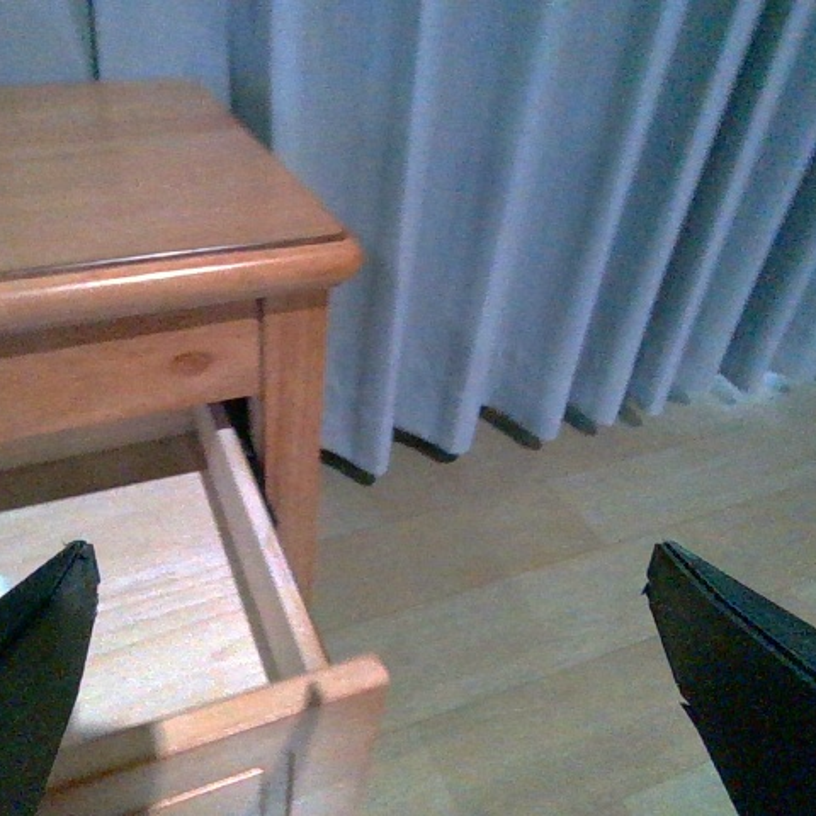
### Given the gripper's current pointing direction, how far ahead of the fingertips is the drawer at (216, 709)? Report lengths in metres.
0.084 m

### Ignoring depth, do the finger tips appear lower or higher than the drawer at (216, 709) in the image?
higher

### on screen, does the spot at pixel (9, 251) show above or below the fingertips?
above

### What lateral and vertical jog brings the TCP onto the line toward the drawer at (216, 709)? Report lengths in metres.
0.043 m left; 0.147 m down

